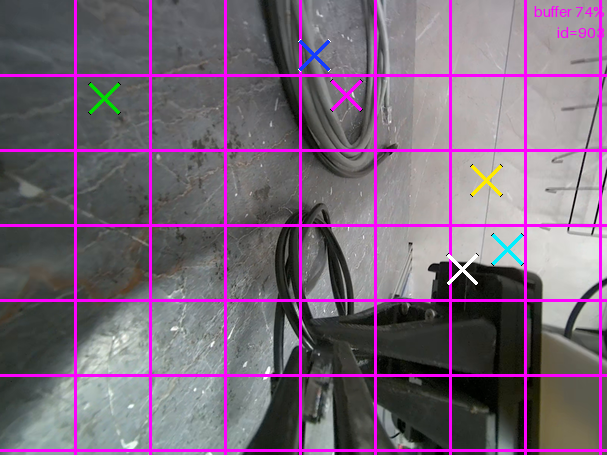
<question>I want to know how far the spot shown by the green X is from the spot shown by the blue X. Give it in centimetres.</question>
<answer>10.5 cm</answer>
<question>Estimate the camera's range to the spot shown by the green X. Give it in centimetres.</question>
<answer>8.4 cm</answer>
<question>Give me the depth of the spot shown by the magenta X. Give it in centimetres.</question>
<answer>24.2 cm</answer>
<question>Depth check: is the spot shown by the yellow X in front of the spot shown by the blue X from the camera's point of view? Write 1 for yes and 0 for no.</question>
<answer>0</answer>
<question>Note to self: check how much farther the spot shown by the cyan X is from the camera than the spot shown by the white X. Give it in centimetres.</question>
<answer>46.4 cm</answer>
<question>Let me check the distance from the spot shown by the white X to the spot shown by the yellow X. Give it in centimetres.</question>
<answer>57.7 cm</answer>
